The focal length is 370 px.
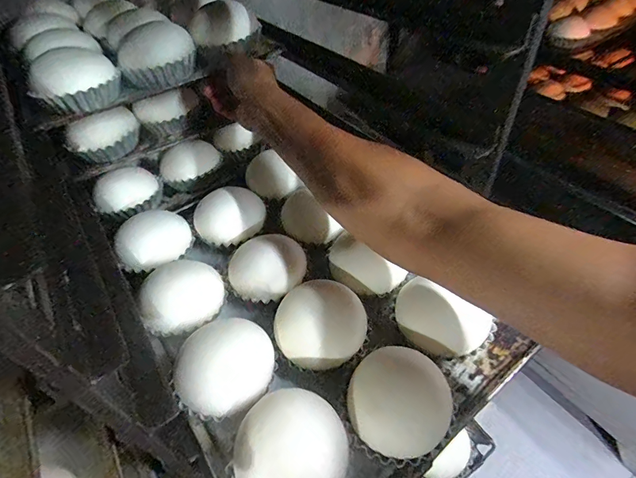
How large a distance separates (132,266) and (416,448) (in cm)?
35.7

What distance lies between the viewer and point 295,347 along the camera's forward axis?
35.5 centimetres

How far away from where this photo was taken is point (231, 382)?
1.141 feet

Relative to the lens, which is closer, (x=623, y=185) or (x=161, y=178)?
(x=161, y=178)

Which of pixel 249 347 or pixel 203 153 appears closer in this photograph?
pixel 249 347

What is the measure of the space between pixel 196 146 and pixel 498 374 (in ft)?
1.64

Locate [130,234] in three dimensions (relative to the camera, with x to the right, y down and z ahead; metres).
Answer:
(-0.229, -0.006, 0.456)

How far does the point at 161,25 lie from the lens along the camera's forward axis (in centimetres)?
47.6

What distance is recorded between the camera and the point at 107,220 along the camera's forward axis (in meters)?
0.51

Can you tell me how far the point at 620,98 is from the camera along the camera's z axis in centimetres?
91.2

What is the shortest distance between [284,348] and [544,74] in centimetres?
106.5

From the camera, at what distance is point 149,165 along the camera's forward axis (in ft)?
1.98

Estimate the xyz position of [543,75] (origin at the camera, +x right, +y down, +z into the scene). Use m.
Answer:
(0.612, -0.444, 1.012)

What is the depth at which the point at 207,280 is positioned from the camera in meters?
0.42

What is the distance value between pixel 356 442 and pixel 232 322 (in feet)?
0.54

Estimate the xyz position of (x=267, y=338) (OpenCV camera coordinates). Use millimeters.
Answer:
(-51, 101, 377)

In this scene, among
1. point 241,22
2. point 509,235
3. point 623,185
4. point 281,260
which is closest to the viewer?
point 509,235

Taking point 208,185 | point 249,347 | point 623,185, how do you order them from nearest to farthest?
point 249,347, point 208,185, point 623,185

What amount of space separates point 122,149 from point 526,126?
987 mm

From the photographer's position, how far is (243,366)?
1.176 ft

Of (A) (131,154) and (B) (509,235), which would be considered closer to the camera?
(B) (509,235)

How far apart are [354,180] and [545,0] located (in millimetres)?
182

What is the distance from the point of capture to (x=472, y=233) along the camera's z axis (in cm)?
26.9
